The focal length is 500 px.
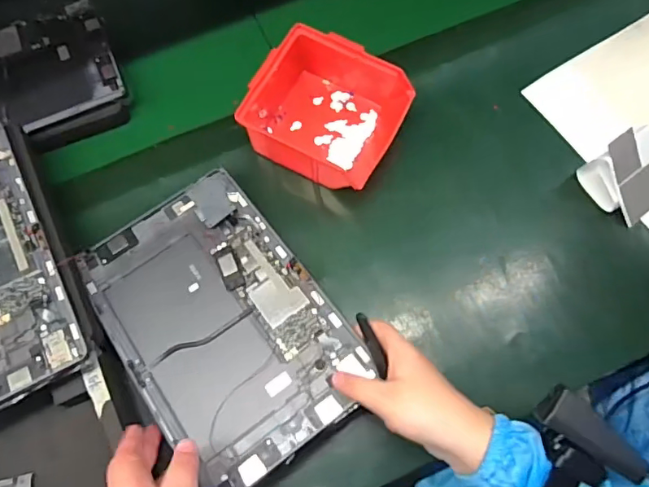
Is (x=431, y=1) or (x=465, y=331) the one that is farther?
(x=431, y=1)

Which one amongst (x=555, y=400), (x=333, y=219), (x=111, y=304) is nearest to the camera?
(x=555, y=400)

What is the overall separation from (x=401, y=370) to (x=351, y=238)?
0.161 meters

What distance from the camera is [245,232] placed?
463mm

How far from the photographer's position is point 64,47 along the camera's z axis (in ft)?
1.877

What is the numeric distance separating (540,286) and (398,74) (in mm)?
240

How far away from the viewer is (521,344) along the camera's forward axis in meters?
0.450

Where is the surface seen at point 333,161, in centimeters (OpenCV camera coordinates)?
(0.9, -8.2, 51.1)

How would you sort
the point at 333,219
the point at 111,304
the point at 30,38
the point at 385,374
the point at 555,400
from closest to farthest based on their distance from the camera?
the point at 555,400 → the point at 385,374 → the point at 111,304 → the point at 333,219 → the point at 30,38

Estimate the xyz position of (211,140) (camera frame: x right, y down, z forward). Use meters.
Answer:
(-0.121, -0.111, 0.551)

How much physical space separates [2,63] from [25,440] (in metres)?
0.402

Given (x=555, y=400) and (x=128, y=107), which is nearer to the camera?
(x=555, y=400)

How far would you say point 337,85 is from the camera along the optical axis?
0.542 metres

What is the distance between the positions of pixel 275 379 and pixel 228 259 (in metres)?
0.116

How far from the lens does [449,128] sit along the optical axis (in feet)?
1.719

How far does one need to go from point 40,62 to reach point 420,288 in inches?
18.78

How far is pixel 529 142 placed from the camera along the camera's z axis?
516 mm

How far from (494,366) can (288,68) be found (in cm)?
36.4

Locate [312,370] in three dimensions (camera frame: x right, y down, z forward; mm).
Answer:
(-9, 103, 408)

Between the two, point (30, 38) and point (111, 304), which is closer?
point (111, 304)

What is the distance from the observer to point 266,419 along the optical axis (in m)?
0.396

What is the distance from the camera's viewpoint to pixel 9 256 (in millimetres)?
432

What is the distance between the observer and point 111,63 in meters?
0.554
